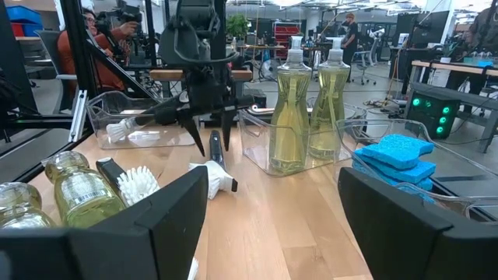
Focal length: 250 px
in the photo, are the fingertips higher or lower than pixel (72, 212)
higher

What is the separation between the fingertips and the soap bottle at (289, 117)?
38.3 cm

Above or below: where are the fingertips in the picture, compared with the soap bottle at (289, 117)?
below

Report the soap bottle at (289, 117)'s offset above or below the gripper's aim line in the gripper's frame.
down by 7.2 cm

